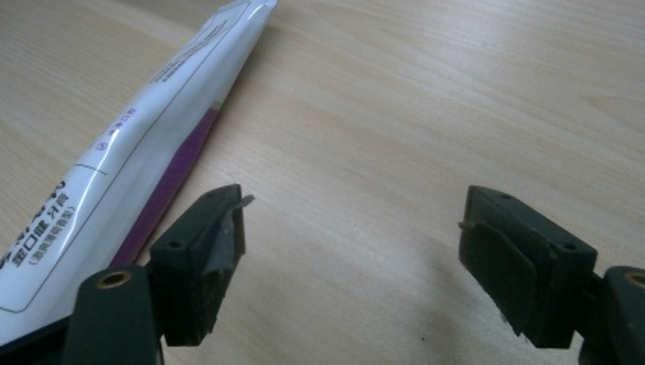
(1) How much farther than the tube located at (x=143, y=151) is the surface at (x=32, y=79) from the camera?
Solution: ~2.3 inches
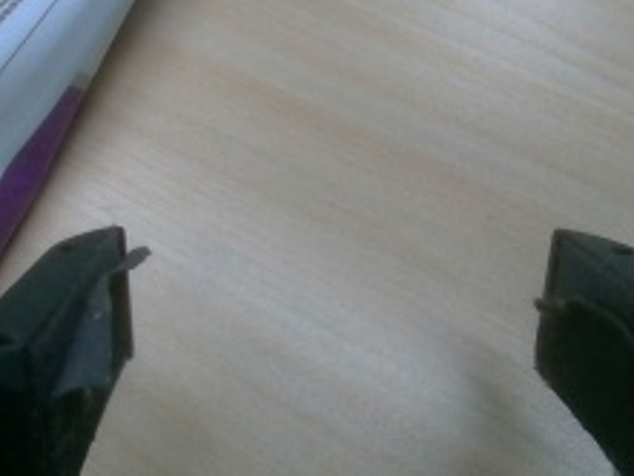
(2) How much farther than the surface at (x=73, y=328) is the surface at (x=512, y=359) from the camera?
Solution: ~2.3 inches
